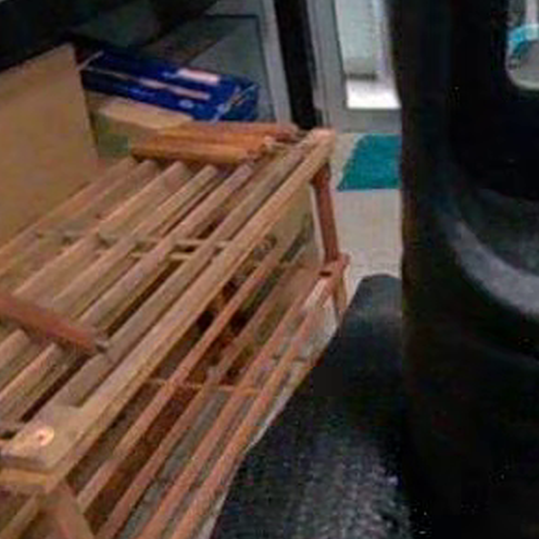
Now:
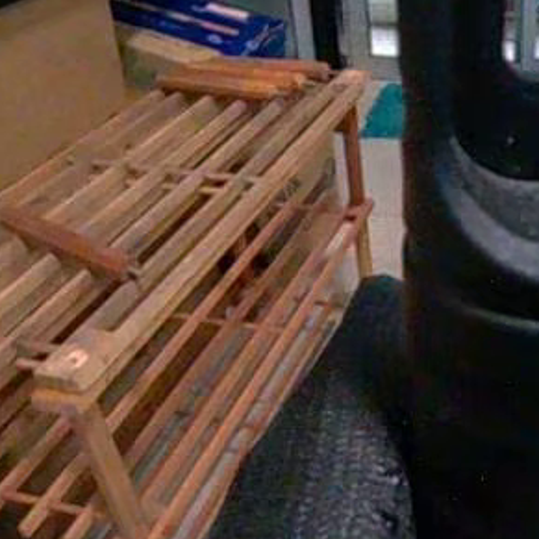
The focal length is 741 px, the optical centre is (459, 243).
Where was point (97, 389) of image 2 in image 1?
[64, 467]
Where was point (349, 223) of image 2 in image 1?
[325, 278]
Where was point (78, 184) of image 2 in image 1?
[48, 257]
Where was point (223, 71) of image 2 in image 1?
[193, 136]
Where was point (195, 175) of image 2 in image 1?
[165, 242]
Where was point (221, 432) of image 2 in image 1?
[201, 497]
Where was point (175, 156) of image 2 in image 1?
[145, 224]
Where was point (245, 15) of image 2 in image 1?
[216, 79]
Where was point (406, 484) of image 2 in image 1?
on the gripper
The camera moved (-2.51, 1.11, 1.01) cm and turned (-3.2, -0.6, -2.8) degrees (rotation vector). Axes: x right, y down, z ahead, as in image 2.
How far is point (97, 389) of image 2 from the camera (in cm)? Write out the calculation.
In image 1: (64, 467)
Lens distortion: small
With the camera's turn undone = (64, 467) rotated by (3.2, 0.6, 2.8) degrees = (70, 403)
Parallax in x = 70 - 97 = -27 px
Pixels from centre = 70 - 459 = -389 px
Depth = (focal length · move right - pixels from centre · move ahead) / parallax = (741 · (-2.51) - (-389) · 1.01) / (-27) = (-1859.91 - (-392.89)) / (-27) = -1467.02 / (-27) = 54.3 cm
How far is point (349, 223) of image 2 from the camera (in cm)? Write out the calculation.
In image 1: (325, 278)
Lens distortion: small
With the camera's turn undone = (325, 278) rotated by (3.2, 0.6, 2.8) degrees = (333, 230)
Parallax in x = 333 - 349 = -16 px
Pixels from centre = 333 - 459 = -126 px
Depth = (focal length · move right - pixels from centre · move ahead) / parallax = (741 · (-2.51) - (-126) · 1.01) / (-16) = (-1859.91 - (-127.26)) / (-16) = -1732.65 / (-16) = 108.3 cm
